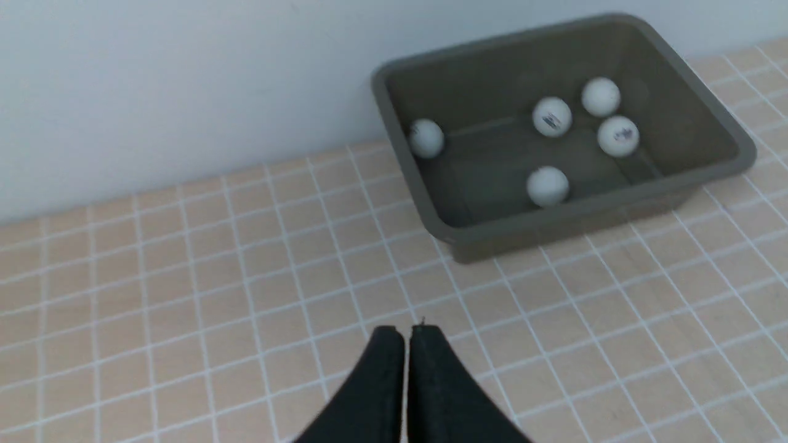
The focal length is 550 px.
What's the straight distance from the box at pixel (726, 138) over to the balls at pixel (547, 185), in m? 0.160 m
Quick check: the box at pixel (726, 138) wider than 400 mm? no
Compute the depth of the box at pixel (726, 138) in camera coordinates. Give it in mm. 505 mm
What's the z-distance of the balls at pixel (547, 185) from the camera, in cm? 54.1 cm
